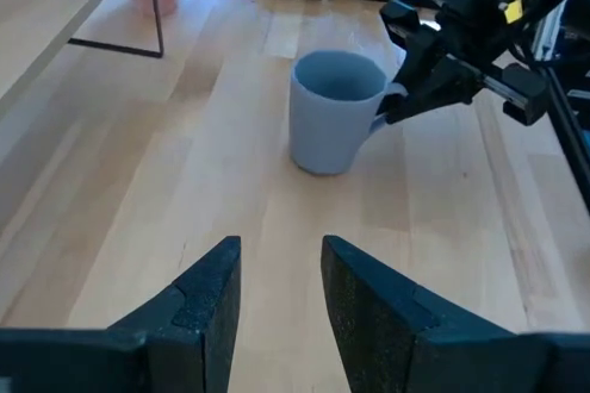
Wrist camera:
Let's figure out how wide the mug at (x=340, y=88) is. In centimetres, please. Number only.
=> 12.2
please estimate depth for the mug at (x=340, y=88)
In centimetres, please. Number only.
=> 40.0
